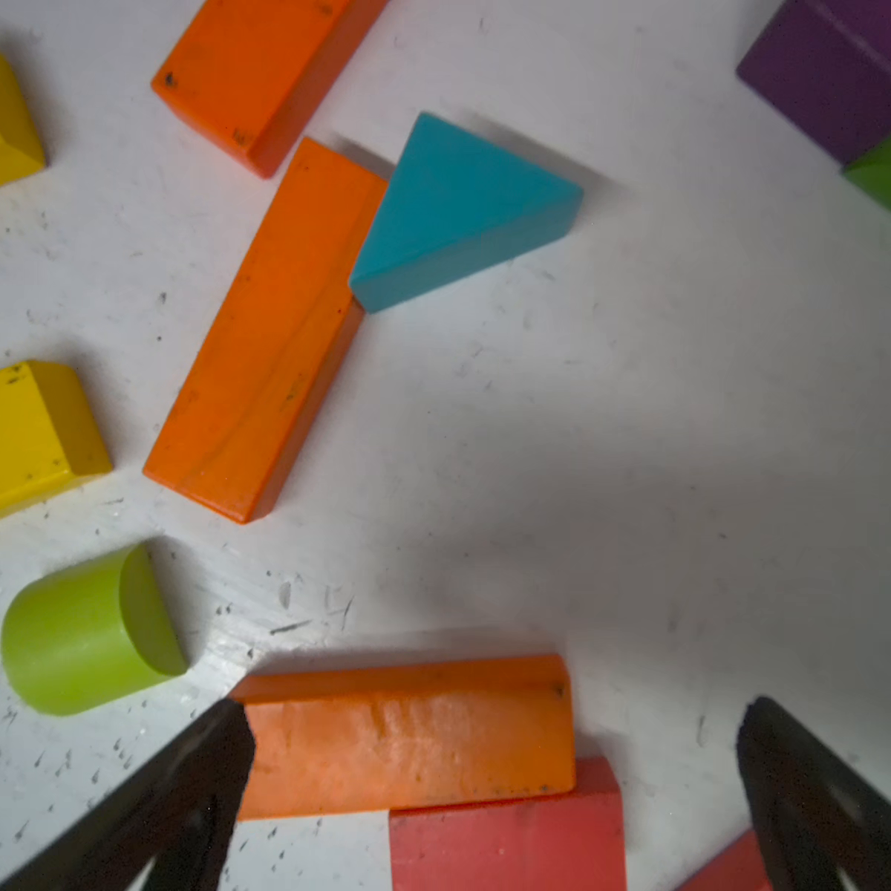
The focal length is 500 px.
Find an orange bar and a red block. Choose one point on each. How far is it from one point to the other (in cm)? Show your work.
Orange bar: pixel (402, 740), depth ≈ 12.9 cm
Red block: pixel (503, 841), depth ≈ 13.0 cm
Difference in the image plane ≈ 3.6 cm
Depth difference = 13.0 − 12.9 = 0.1 cm
Distance = √(difference in the image plane² + depth difference²) = √(3.6² + 0.1²) = 3.6 cm
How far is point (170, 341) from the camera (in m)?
0.138
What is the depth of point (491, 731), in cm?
13.0
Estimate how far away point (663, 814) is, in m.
0.146
